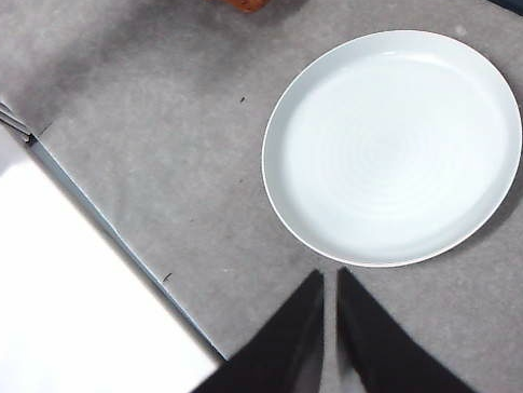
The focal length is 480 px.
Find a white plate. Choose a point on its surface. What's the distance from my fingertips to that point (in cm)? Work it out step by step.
Where the fingertips would meet: pixel (331, 284), depth ≈ 12.3 cm
White plate: pixel (391, 148), depth ≈ 35.6 cm
Forward = object depth - fingertip depth = 35.6 - 12.3 = 23.3 cm
Right of the fingertips ≈ 4.6 cm
Down from the fingertips ≈ -4.4 cm
Straight-line distance = √(forward² + right² + down²) = √(23.3² + 4.6² + (-4.4)²) = 24.2 cm
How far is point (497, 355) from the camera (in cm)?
28.7
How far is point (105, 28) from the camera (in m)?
0.51
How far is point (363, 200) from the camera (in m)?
0.35
